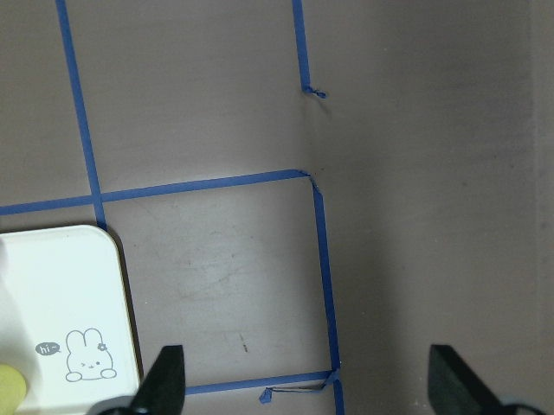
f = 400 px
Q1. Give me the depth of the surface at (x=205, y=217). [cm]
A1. ~44.1 cm.

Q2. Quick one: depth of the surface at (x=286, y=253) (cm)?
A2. ~44.7 cm.

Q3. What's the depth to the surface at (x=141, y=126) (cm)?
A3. ~42.7 cm.

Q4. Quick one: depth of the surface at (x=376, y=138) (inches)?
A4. ~16.9 in.

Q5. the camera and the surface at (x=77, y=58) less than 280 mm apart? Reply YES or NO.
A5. NO.

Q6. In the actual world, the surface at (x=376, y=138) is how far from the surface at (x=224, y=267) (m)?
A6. ~0.218 m.

